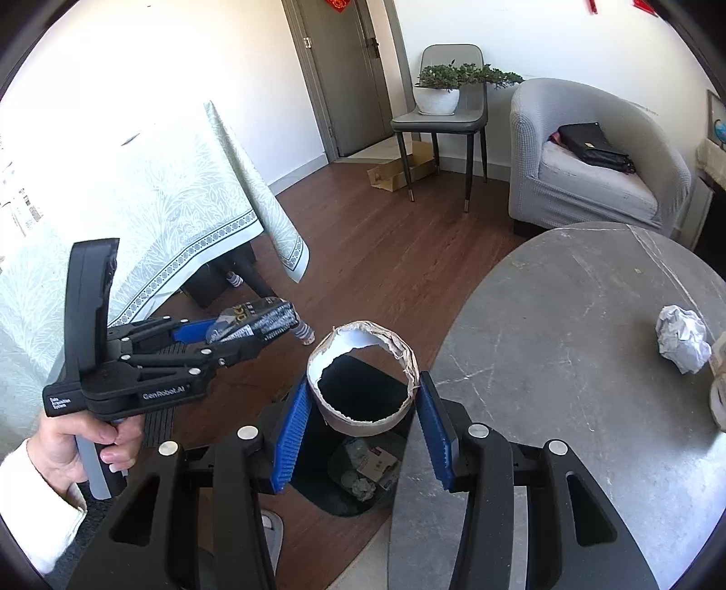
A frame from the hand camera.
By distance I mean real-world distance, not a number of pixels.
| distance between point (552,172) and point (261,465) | 40.2 inches. |
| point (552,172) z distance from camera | 26.8 inches. |
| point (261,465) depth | 2.6 inches. |
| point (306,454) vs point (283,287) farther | Point (283,287). |
